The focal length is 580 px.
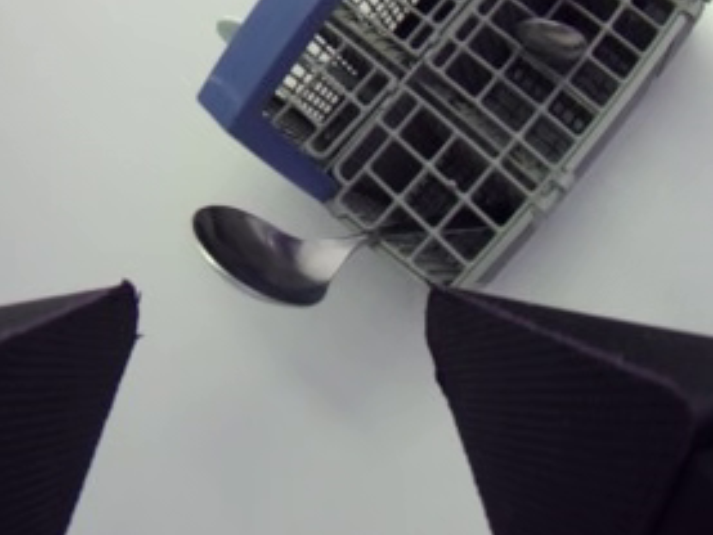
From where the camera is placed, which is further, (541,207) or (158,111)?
(158,111)

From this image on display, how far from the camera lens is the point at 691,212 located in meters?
0.292

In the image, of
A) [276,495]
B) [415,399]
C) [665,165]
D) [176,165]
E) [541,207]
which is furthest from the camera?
[176,165]

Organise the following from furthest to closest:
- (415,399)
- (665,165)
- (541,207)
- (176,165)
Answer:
(176,165) > (415,399) > (665,165) > (541,207)

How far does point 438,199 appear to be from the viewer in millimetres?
222

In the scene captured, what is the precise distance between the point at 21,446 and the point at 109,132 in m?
0.412

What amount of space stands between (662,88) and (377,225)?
204 millimetres

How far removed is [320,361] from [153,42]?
0.908 feet

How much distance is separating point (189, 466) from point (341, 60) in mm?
298

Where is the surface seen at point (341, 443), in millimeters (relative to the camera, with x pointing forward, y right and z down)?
(353, -7, 110)

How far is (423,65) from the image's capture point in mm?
221

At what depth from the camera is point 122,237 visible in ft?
1.357

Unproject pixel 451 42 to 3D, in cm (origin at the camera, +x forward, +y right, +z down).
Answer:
(21.8, 4.0, -8.8)

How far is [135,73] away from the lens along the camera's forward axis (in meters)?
0.418

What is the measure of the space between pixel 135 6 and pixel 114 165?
13.8 centimetres

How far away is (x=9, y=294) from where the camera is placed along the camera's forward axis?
0.454m

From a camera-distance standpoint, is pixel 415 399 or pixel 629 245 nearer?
pixel 629 245

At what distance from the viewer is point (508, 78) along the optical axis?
0.212 m

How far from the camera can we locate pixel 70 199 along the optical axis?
1.423 feet

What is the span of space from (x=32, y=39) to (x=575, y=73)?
0.494 metres

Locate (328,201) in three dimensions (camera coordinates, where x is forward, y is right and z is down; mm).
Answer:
(232, -11, -26)

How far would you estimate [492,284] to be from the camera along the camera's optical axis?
32.6 cm

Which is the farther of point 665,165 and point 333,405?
point 333,405
